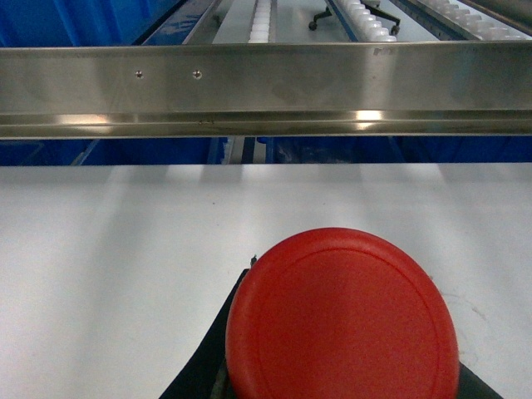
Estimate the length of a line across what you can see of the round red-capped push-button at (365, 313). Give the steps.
Real size ≈ 4.1 cm
Edge pixels: (230, 313), (448, 313)
Size in pixels = 448 - 230 = 218 px
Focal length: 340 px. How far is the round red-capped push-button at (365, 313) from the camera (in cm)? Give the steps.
Depth = focal length · real size / size in pixels = 340 · 4.1 / 218 = 6.4 cm
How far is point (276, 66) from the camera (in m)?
0.31
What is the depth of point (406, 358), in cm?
6.0
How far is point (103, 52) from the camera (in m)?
0.30
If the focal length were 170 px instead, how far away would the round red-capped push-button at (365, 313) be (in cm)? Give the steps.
Depth = focal length · real size / size in pixels = 170 · 4.1 / 218 = 3.2 cm
